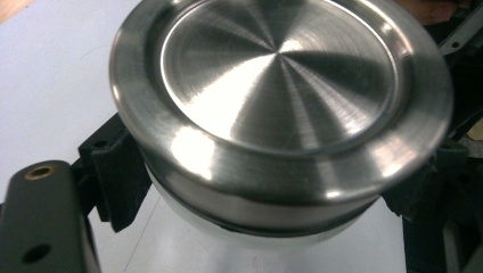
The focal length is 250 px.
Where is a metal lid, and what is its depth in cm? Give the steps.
Position in the image: (283, 96)
Edge pixels: (121, 115), (449, 115)
Size in the image = 449 − 121 = 328 px
Actual size ≈ 8.3 cm
Depth = focal length × actual size ÷ size in the image = 250 × 8.3 ÷ 328 = 6.3 cm
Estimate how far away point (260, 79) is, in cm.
6.8
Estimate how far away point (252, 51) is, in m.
0.07
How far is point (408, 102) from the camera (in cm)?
6.5
